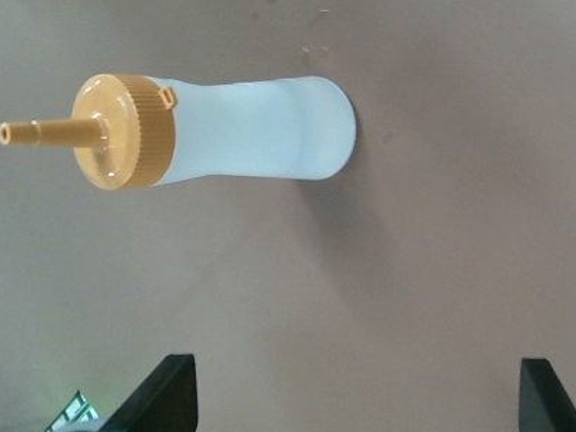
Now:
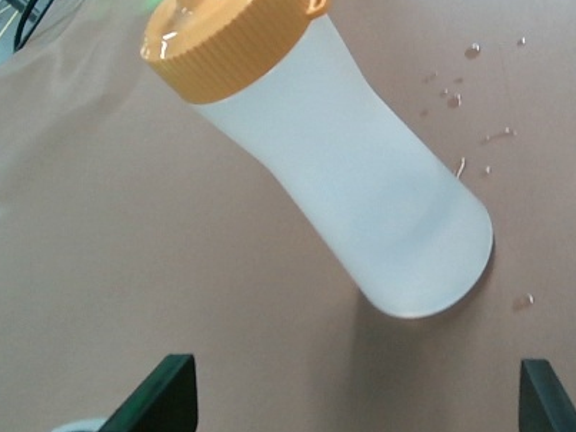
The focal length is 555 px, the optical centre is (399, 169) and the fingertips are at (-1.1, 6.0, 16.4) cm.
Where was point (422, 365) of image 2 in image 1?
[352, 198]
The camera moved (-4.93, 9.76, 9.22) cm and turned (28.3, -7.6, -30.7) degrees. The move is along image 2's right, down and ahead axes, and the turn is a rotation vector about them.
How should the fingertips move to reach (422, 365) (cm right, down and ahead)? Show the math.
Match in image 1: (352, 198)
Lens distortion: small
With the camera's turn undone = (352, 198) rotated by (-28.3, 7.6, 30.7) degrees = (332, 476)
Disparity in y = 476 - 365 = 111 px
Pixels from centre = 476 - 169 = 307 px
Depth = (focal length · move down - pixels from centre · move ahead) / disparity = (555 · 9.76 - 307 · 9.22) / 111 = (5416.8 - 2830.54) / 111 = 2586.26 / 111 = 23.3 cm
Right of the camera = (x - centre x) · depth / focal length = (422 - 399) · 23.3 / 555 = 1.0 cm
Down from the camera = (y - centre y) · depth / focal length = (365 - 169) · 23.3 / 555 = 8.2 cm
Offset = (right, down, depth) - fingertips = (1.0, 8.2, 23.3) - (-1.1, 6.0, 16.4) = (2.1, 2.2, 6.9) cm
Between the fingers? no
